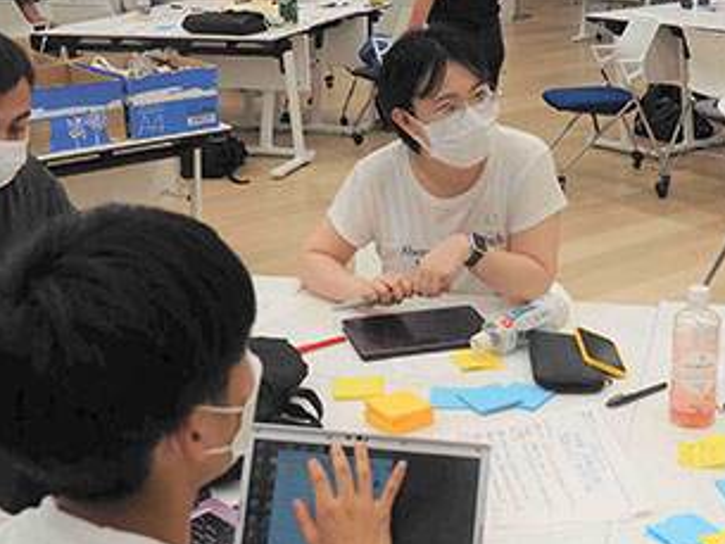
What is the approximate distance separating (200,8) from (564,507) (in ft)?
21.8

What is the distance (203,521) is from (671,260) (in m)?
3.73

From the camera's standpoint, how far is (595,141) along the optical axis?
647cm

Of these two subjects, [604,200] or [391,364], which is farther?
[604,200]

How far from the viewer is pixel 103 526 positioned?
107cm

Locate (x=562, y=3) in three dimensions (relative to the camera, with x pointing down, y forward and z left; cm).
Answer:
(-326, 1361, -242)

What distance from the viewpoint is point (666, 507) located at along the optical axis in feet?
5.43

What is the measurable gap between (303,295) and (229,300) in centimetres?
157

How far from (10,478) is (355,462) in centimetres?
50

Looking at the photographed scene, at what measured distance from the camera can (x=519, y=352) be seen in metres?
2.23

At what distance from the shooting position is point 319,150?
7.30 meters

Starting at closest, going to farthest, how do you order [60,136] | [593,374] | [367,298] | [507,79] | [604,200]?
1. [593,374]
2. [367,298]
3. [60,136]
4. [604,200]
5. [507,79]

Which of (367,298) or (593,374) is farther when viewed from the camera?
(367,298)

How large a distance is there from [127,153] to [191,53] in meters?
2.33

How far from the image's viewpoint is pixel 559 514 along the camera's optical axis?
5.42ft

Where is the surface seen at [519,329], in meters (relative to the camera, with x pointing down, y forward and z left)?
(0.11, 2.24, -0.31)

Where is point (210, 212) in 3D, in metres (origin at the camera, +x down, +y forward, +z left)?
(-0.31, 6.07, 0.78)

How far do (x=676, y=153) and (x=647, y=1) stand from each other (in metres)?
3.14

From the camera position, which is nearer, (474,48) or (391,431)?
(391,431)

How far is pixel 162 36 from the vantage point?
265 inches

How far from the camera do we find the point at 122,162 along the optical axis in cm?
472

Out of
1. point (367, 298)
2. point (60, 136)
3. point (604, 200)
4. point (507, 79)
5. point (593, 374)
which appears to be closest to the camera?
point (593, 374)

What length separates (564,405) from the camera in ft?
6.54
